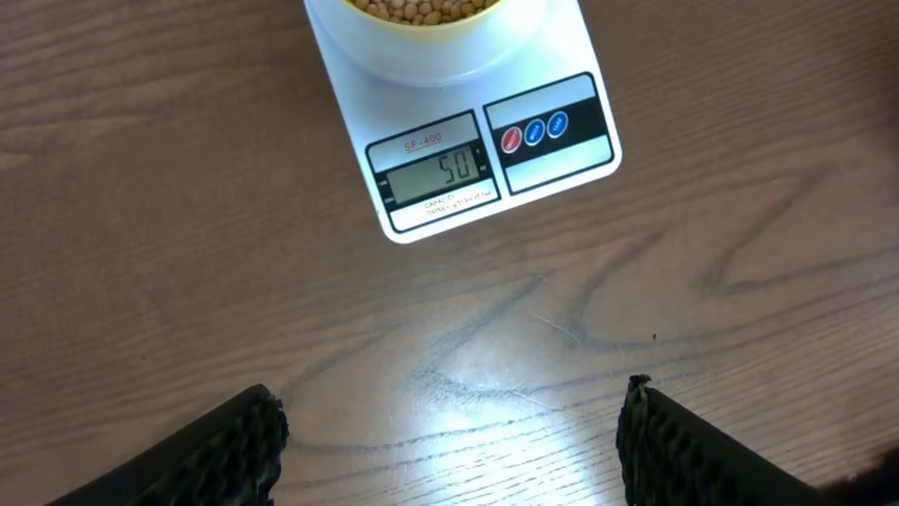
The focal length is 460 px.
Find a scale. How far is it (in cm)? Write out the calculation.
Location: (472, 146)
Opposite edges: (346, 125), (591, 43)
Size in pixels = √((591 - 346)² + (125 - 43)²) = 258 px
True size ≈ 15.1 cm
Distance from the camera = focal length · true size / size in pixels = 460 · 15.1 / 258 = 26.9 cm
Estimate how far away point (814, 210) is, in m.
0.292
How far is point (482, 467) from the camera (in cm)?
29.4
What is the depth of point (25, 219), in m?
0.286
